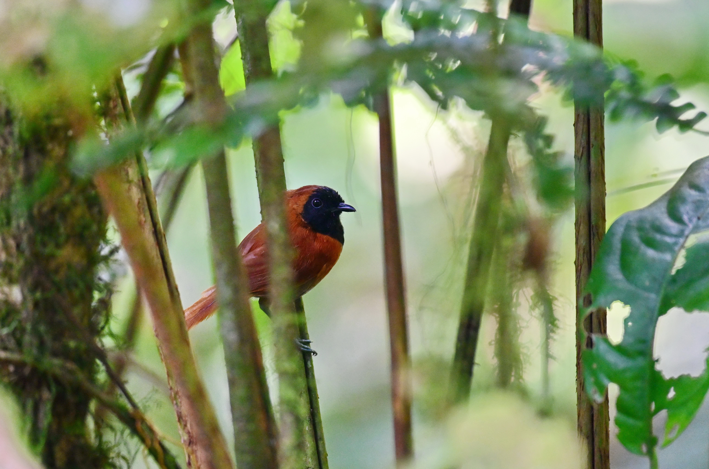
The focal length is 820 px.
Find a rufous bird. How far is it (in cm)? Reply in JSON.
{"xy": [305, 239], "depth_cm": 49.3}
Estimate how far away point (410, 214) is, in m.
0.542
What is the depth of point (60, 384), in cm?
37.0
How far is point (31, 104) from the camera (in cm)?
37.0
